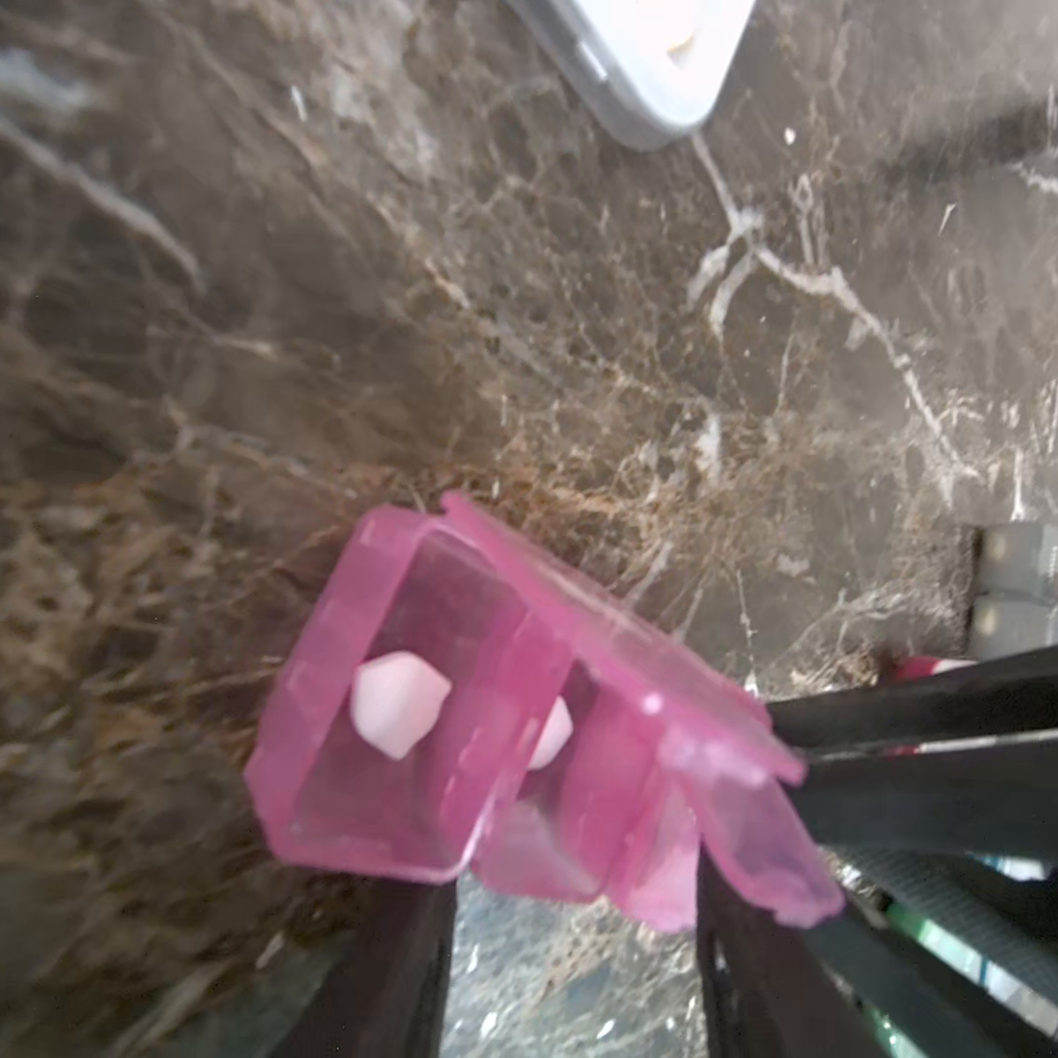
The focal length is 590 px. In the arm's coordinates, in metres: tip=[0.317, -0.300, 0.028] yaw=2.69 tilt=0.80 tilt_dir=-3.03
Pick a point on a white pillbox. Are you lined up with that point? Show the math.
White pillbox: at (643, 56)
Going straight down, the gripper lands at: (514, 821)
Gap right in the image ≈ 0.014 m
Gap up in the image ≈ 0.120 m
Image right, in the arm's axes = (cos(yaw), sin(yaw)) = (cos(2.69), sin(2.69)) = (-0.900, 0.436)
Image up, in the arm's axes = (-sin(yaw), cos(yaw)) = (-0.436, -0.900)
Move = gap right × image right + gap up × image up = 0.014 × (-0.900, 0.436) + 0.120 × (-0.436, -0.900) = (-0.065, -0.102) m
Target = tip + move = (0.317, -0.300) + (-0.065, -0.102) = (0.252, -0.402) m
Length of the move = √((-0.065)² + (-0.102)²) = 0.121 m
Lined up (within 0.02 m)? 0.121 ≥ 0.02, so no
